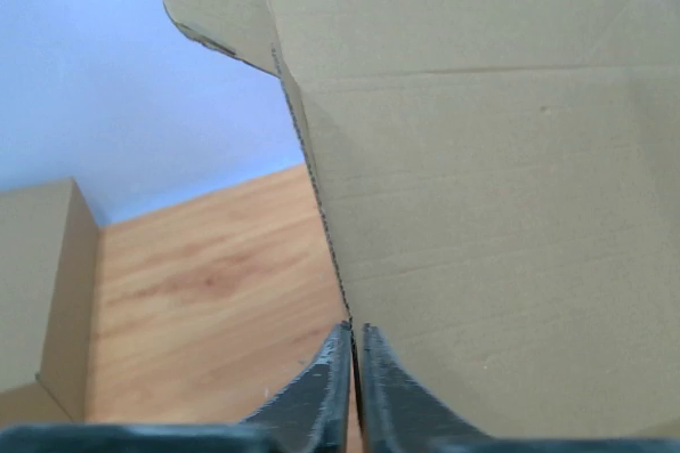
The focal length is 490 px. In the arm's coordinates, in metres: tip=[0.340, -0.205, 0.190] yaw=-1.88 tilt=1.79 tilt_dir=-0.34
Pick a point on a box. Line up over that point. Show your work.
Box: pixel (556, 228)
Where the gripper would land: below the image
Gap right in the image ≈ 0.090 m
Gap up in the image ≈ 0.089 m
Image right, in the arm's axes = (cos(yaw), sin(yaw)) = (cos(-1.88), sin(-1.88)) = (-0.304, -0.953)
Image up, in the arm's axes = (-sin(yaw), cos(yaw)) = (0.953, -0.304)
Move = gap right · image right + gap up · image up = 0.090 · (-0.304, -0.953) + 0.089 · (0.953, -0.304) = (0.057, -0.113) m
Target = tip + move = (0.340, -0.205) + (0.057, -0.113) = (0.397, -0.318) m
Length of the move = √(0.057² + (-0.113)²) = 0.127 m
Lined up to begin with (within 0.02 m)? 0.127 ≥ 0.02, so no
